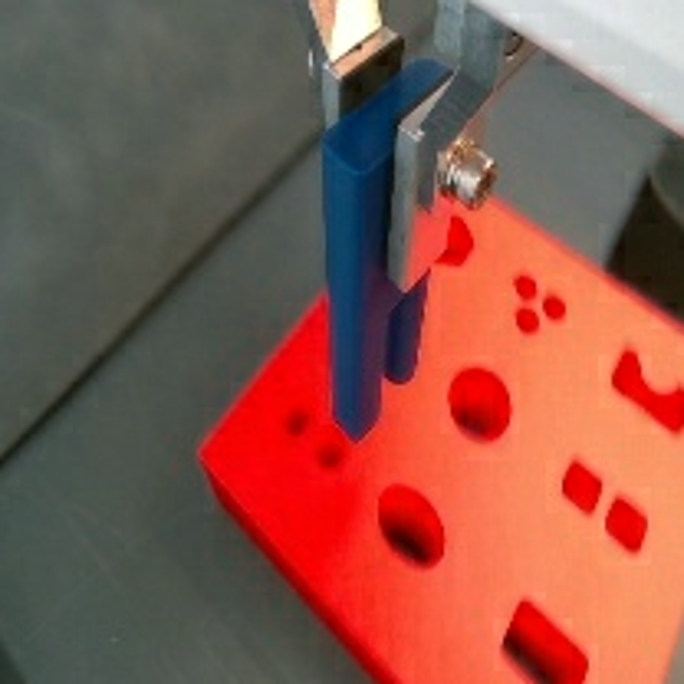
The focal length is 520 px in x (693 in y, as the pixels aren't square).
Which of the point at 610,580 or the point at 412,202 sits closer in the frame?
the point at 412,202

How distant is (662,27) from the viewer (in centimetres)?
6.2

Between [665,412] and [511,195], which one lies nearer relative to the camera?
[665,412]

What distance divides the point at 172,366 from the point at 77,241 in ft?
0.294

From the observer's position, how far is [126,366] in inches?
14.43

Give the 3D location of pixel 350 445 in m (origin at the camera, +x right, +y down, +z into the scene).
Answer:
(0.005, 0.042, 0.283)

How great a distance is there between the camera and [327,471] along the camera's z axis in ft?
0.910

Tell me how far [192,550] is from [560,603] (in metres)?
0.205

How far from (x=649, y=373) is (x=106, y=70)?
0.385 m

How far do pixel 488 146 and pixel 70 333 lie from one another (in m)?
0.359

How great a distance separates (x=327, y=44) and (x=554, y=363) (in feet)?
0.760

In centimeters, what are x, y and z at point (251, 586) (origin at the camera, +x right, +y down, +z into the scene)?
(-5.2, 10.7, 30.0)

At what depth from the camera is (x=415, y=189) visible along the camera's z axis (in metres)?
0.115

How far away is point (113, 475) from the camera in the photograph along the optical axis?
1.088 ft

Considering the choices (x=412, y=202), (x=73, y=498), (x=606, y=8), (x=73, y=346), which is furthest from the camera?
(x=73, y=346)

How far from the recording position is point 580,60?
7.0 centimetres

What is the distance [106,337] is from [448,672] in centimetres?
27.6

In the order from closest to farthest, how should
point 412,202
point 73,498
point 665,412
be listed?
point 412,202 < point 665,412 < point 73,498

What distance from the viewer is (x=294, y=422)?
0.994ft

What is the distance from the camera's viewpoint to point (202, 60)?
0.396 metres

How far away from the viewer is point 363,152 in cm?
11.7

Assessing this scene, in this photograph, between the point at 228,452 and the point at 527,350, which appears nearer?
the point at 228,452

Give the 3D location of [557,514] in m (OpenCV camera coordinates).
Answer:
(0.111, 0.067, 0.264)
